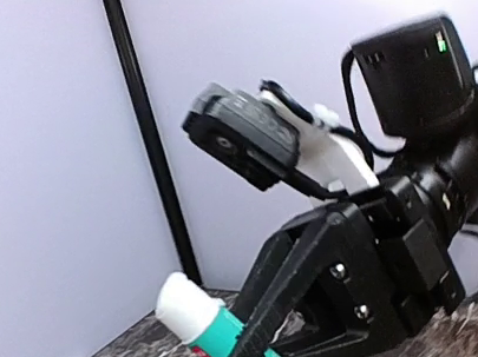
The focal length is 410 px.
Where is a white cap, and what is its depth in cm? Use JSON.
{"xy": [187, 308], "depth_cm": 15.9}
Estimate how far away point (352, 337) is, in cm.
16.1
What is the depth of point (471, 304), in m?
0.549
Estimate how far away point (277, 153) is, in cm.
17.2
